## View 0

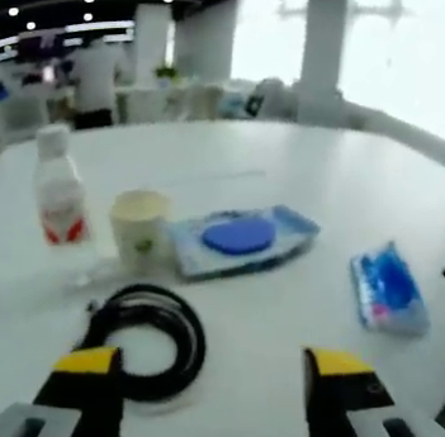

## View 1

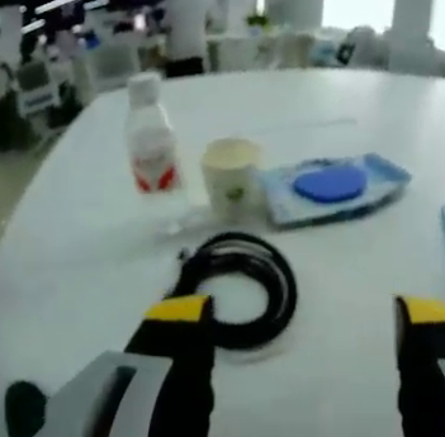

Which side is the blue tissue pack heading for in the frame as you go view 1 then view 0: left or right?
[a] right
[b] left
b
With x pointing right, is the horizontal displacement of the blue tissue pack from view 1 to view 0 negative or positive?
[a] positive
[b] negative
b
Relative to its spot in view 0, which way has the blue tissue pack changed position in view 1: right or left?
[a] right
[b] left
a
